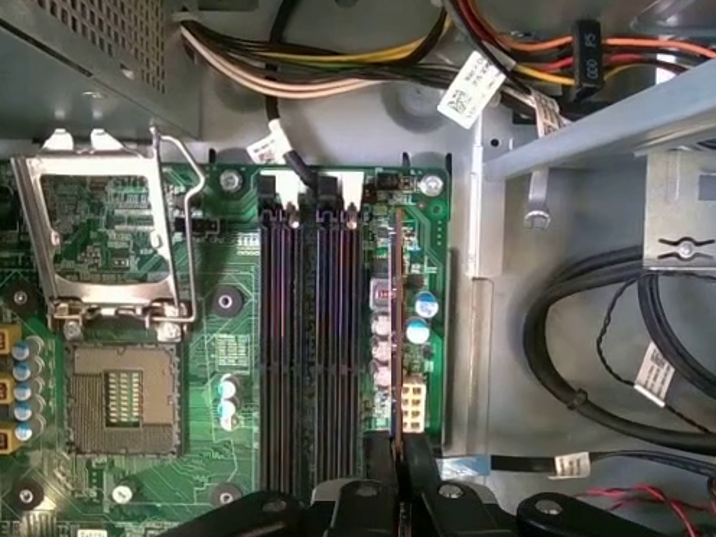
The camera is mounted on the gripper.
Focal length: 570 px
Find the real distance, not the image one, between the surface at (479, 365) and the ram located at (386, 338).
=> ~4.7 cm
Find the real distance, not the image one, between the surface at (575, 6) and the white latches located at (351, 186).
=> ~8.8 cm
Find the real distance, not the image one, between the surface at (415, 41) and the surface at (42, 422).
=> ~19.8 cm
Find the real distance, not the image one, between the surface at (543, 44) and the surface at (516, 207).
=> ~6.3 cm
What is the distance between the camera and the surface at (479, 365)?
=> ~22.7 cm
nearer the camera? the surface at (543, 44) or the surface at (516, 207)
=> the surface at (543, 44)
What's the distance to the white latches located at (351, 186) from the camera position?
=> ~19.0 cm
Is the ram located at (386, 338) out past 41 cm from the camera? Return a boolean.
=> false
